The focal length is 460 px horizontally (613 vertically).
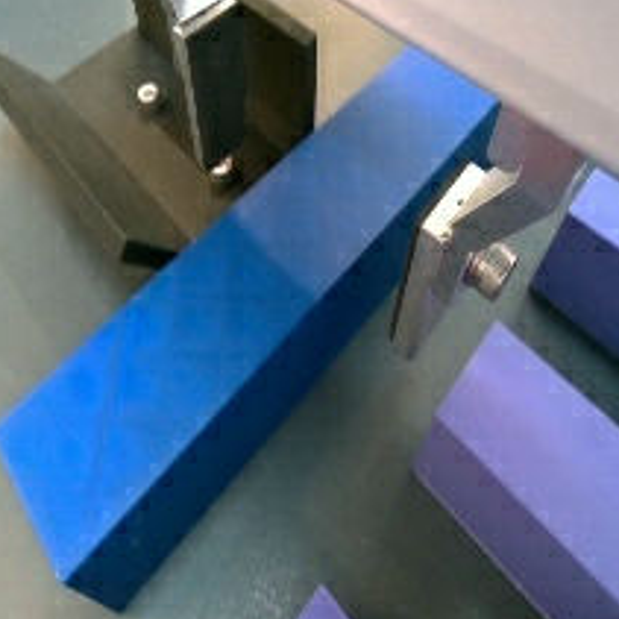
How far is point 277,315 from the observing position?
0.403ft

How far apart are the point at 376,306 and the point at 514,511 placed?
2.77 inches

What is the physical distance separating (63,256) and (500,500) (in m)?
0.166

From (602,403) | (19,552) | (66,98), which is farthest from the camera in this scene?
(66,98)

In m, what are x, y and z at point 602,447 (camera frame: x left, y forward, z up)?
(-0.072, 0.116, -0.026)

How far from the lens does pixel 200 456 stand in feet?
0.378

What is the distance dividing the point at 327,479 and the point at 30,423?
83mm

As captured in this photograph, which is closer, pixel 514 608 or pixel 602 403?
pixel 514 608

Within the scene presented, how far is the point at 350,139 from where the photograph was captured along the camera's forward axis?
0.152 m

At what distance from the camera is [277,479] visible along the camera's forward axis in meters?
0.141

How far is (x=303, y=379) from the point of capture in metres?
0.146

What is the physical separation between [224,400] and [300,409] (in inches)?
1.72

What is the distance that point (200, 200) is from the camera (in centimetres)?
18.2

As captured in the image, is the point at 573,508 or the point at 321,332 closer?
the point at 573,508

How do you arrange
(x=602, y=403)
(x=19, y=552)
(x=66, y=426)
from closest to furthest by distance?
1. (x=66, y=426)
2. (x=19, y=552)
3. (x=602, y=403)

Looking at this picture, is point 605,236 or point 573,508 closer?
point 573,508

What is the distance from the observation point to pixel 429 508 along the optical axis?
13.8 centimetres

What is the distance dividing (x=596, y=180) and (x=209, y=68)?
129 millimetres

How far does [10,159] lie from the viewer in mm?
201

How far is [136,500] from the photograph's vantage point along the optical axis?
0.101 metres

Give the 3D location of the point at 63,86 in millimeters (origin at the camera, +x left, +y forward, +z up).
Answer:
(117, 211, 80)

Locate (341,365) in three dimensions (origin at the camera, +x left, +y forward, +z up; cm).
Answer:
(-1.1, 15.8, -1.4)
